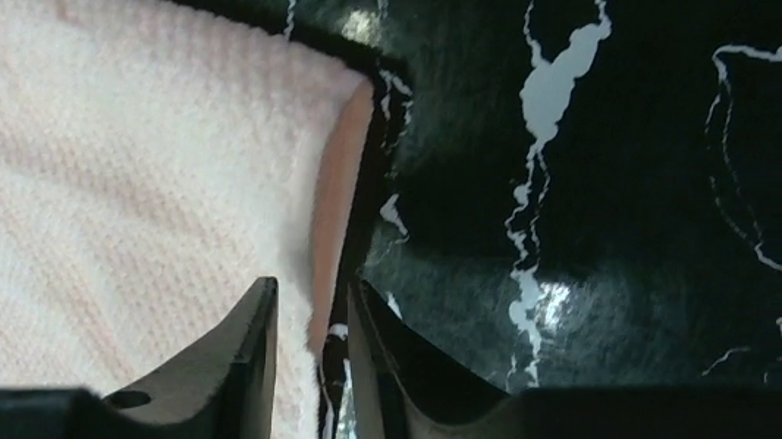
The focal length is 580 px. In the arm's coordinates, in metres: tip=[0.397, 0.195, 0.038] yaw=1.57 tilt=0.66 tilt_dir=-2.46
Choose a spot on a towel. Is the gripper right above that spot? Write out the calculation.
Towel: pixel (82, 159)
Spot straight below the gripper: (342, 262)
Offset right in the picture ≈ -0.094 m
Offset up in the picture ≈ 0.021 m
Picture right, in the arm's axes = (cos(yaw), sin(yaw)) = (cos(1.57), sin(1.57)) = (0.001, 1.000)
Picture up, in the arm's axes = (-sin(yaw), cos(yaw)) = (-1.000, 0.001)
Move = offset right × picture right + offset up × picture up = -0.094 × (0.001, 1.000) + 0.021 × (-1.000, 0.001) = (-0.021, -0.094) m
New position = tip + move = (0.397, 0.195) + (-0.021, -0.094) = (0.376, 0.101) m
Length of the move = √((-0.021)² + (-0.094)²) = 0.096 m
Lined up (within 0.02 m)? 0.096 ≥ 0.02, so no
